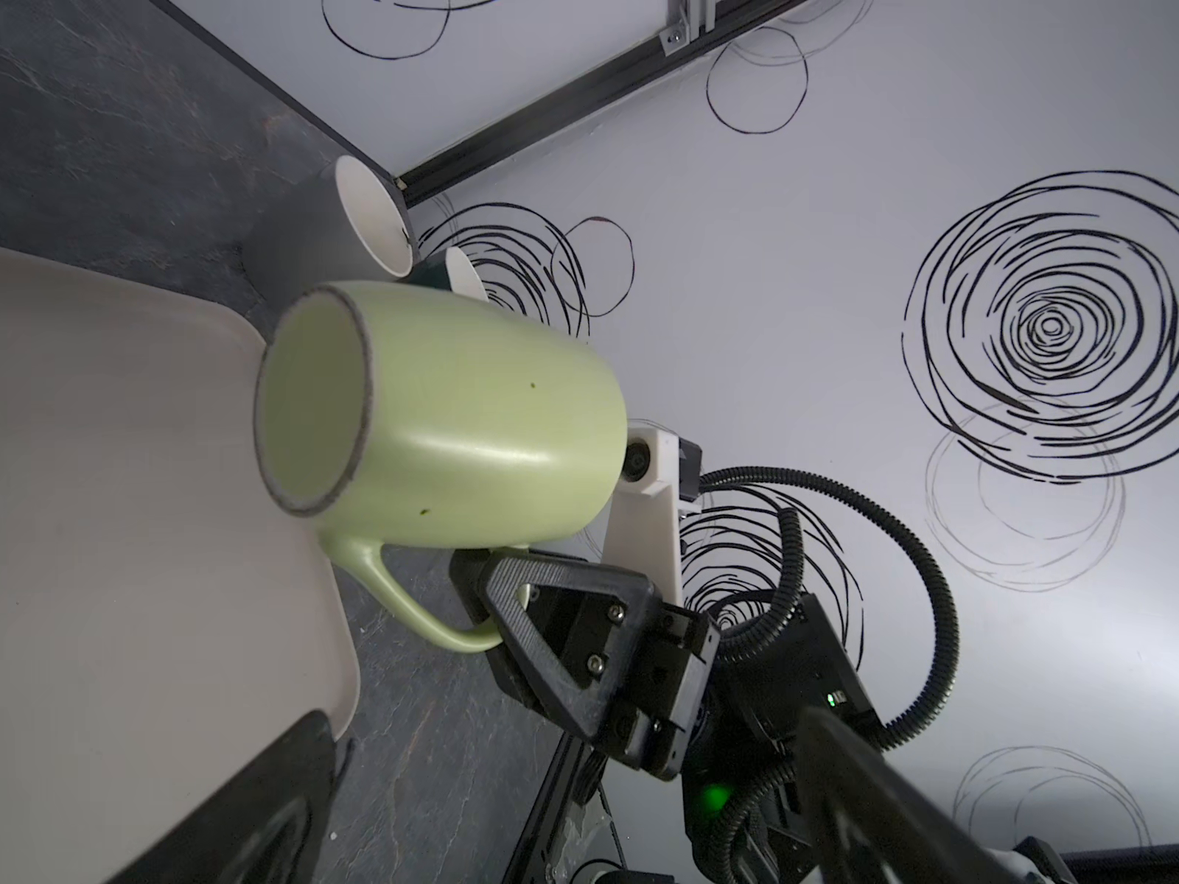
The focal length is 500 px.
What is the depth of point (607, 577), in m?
0.209
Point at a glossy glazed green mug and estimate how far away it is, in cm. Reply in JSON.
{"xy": [443, 418], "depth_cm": 12.5}
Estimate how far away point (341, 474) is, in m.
0.117
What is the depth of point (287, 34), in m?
0.458
